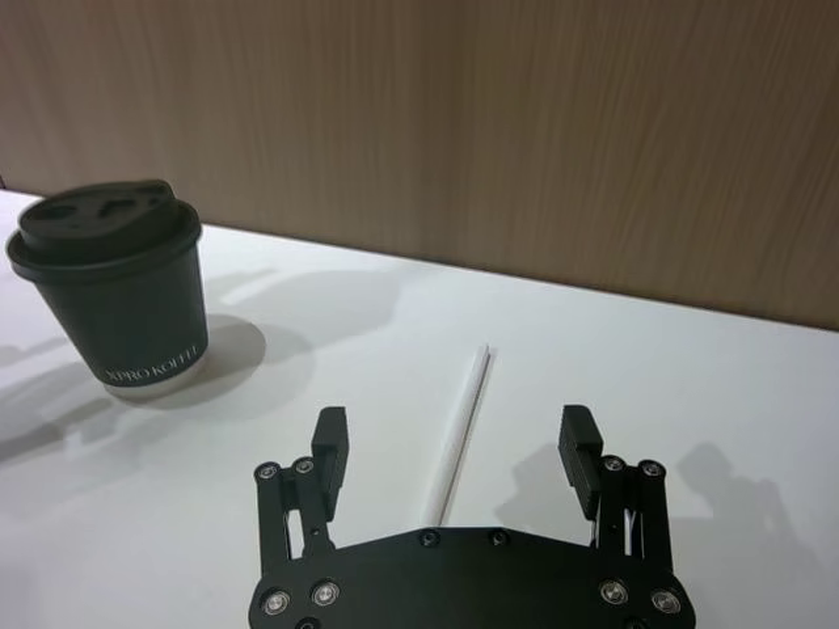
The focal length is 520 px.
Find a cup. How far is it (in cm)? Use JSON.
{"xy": [125, 307], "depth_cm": 26.7}
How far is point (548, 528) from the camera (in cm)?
25.0
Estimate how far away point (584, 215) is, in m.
0.380
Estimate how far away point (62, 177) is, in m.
0.531
